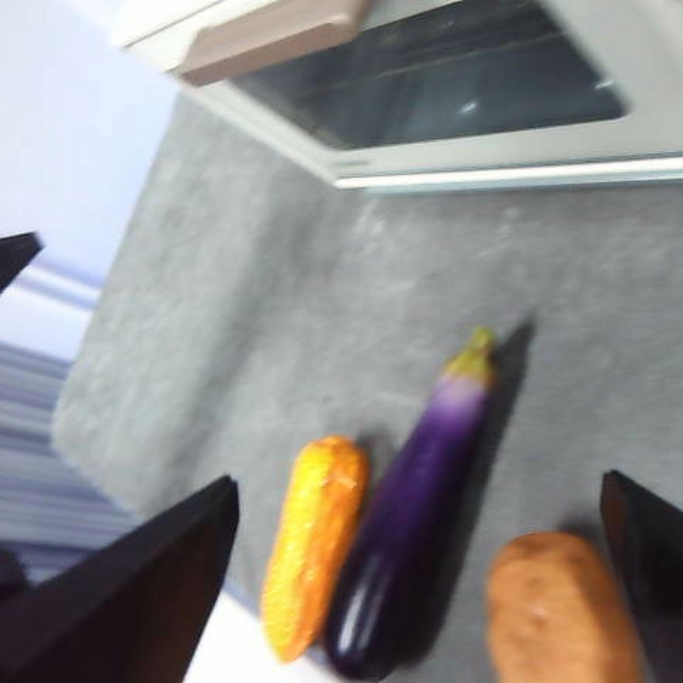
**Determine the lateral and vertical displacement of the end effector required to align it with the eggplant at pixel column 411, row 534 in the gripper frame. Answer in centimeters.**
0.5 centimeters left / 14.4 centimeters down

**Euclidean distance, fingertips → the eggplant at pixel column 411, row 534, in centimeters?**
22.4 centimeters

